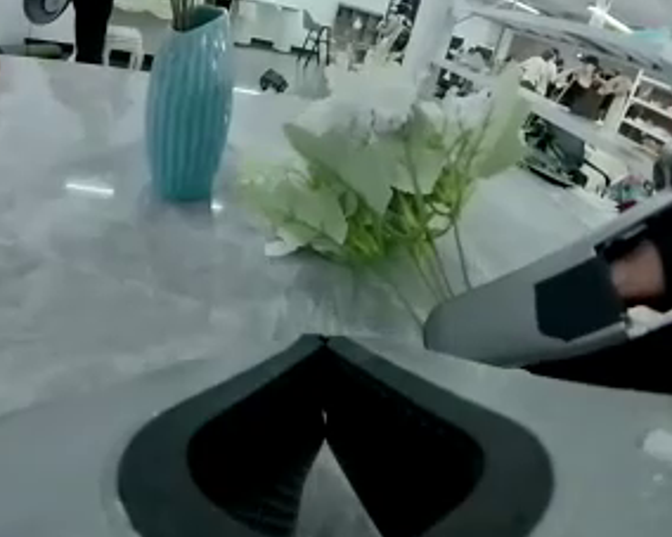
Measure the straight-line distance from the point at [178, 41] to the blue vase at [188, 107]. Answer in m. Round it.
It's about 0.04 meters.
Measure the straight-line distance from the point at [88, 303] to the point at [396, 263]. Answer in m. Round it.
It's about 0.18 meters.
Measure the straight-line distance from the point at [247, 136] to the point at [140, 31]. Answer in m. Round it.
It's about 2.98 meters.
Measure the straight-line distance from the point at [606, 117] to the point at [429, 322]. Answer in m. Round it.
It's about 2.23 meters.
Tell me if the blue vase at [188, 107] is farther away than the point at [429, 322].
Yes.
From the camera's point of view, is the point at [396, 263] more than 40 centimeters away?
No.
